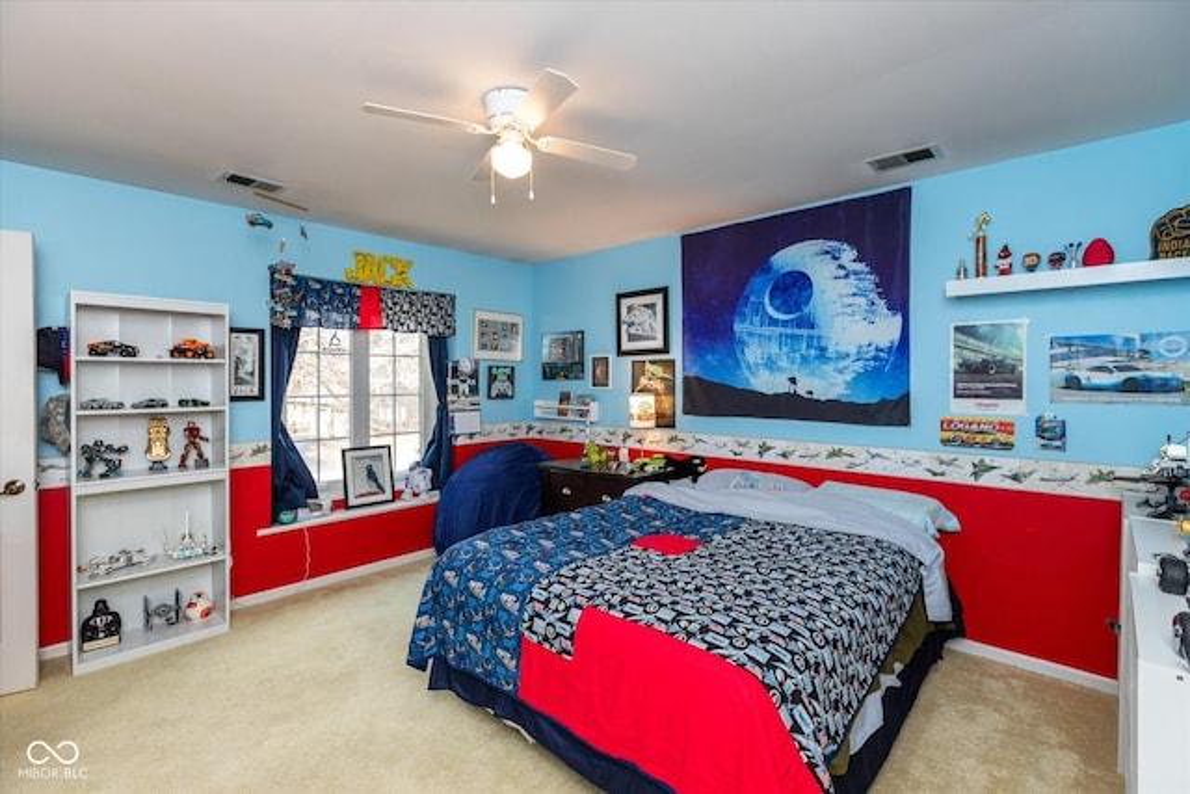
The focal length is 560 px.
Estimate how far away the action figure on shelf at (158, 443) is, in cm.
325.2
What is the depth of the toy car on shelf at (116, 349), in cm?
302.7
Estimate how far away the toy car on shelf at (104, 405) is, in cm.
305.1
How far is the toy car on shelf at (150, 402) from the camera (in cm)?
317.2
